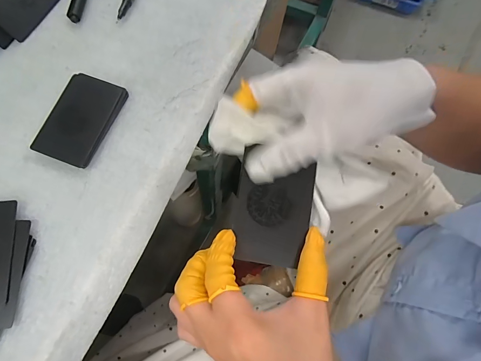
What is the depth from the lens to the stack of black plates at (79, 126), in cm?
29.1
